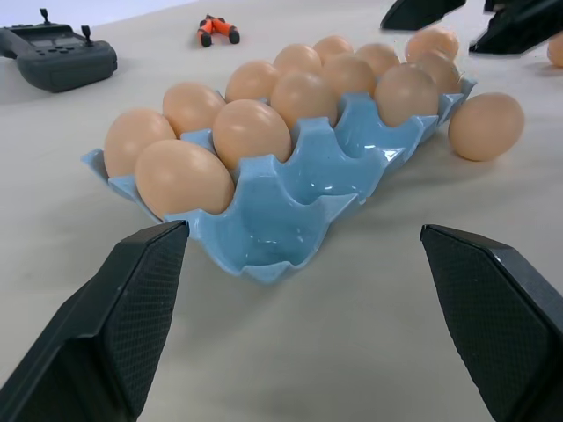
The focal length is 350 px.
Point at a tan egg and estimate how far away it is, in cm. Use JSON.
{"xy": [139, 127], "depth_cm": 16.3}
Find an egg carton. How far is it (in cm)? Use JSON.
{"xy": [274, 224], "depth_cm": 14.5}
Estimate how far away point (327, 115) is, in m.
0.188
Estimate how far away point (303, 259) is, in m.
0.129
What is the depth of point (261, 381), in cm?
10.9
